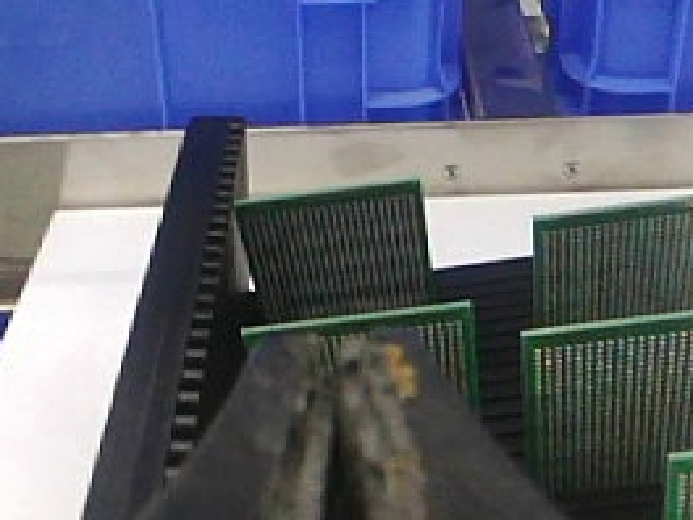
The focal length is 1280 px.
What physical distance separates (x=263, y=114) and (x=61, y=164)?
9.6 cm

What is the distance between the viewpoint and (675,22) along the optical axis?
22.71 inches

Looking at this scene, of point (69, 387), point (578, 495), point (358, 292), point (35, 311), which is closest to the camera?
point (578, 495)

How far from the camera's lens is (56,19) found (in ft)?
1.85

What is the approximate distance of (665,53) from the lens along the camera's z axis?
587 mm

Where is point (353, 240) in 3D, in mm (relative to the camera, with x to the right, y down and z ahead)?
(2, -6, 417)

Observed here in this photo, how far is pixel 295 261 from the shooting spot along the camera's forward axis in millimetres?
421

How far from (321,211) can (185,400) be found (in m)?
0.12

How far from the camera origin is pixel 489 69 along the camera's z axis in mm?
639

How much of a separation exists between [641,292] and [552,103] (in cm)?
22.7

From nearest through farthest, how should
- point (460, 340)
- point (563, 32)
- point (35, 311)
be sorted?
1. point (460, 340)
2. point (35, 311)
3. point (563, 32)

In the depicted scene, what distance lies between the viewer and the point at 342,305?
1.439ft

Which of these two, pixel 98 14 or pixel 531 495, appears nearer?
pixel 531 495

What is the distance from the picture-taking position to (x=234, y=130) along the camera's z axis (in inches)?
17.72

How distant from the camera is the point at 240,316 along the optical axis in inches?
15.15

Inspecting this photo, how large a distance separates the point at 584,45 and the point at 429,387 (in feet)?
1.68

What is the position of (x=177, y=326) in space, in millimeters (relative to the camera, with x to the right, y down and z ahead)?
(-43, 17, 331)

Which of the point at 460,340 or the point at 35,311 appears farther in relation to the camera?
the point at 35,311

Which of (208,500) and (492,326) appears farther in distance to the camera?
(492,326)

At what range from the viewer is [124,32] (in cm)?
56.8

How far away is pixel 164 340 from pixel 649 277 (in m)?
0.15

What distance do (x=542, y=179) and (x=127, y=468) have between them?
1.200 feet

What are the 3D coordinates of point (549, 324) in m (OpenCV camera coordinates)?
(0.064, 0.020, 0.409)
